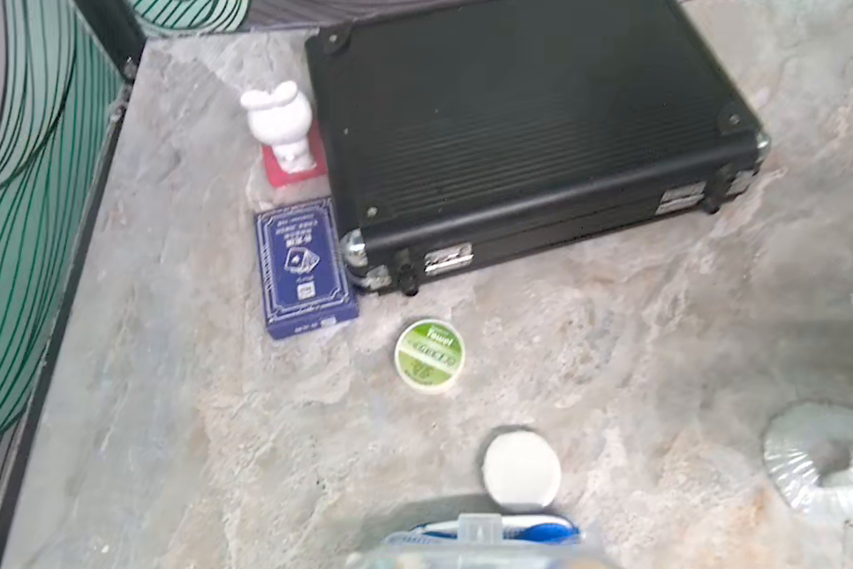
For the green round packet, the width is 46 mm.
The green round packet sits 395 mm from the camera.
